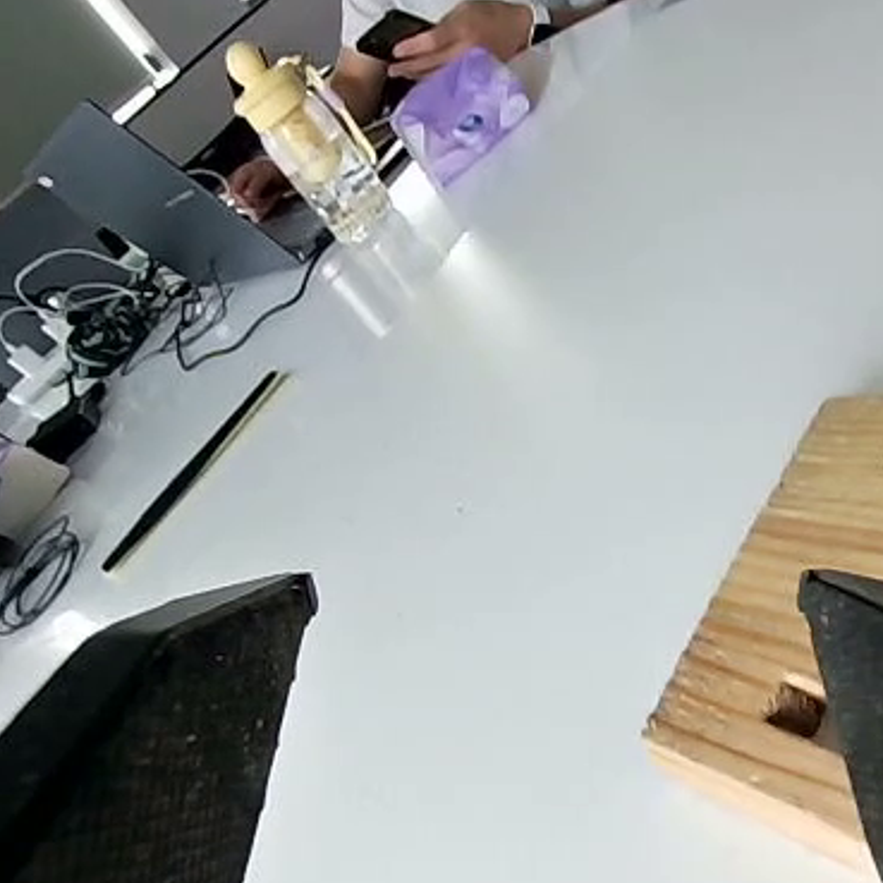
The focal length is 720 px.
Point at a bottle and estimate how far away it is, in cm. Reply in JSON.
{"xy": [307, 128], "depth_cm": 69.9}
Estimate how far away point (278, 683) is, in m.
0.092
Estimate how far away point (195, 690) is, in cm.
7.0
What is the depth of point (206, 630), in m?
0.073
